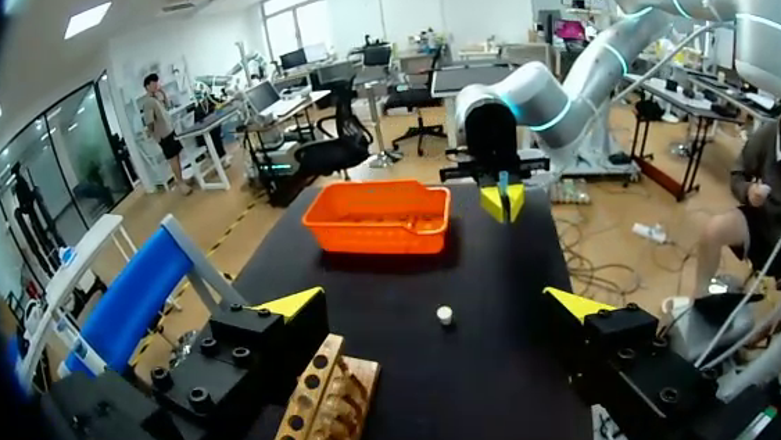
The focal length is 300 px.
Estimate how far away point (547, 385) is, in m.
0.313
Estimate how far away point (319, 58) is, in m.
5.160
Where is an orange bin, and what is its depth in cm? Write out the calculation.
Pixel: (391, 215)
Edge pixels: (304, 216), (448, 216)
Apparent size = 448 - 304 = 144 px
Real size ≈ 31.6 cm
Depth = focal length × real size / apparent size = 300 × 31.6 / 144 = 65.8 cm
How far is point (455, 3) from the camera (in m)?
4.310
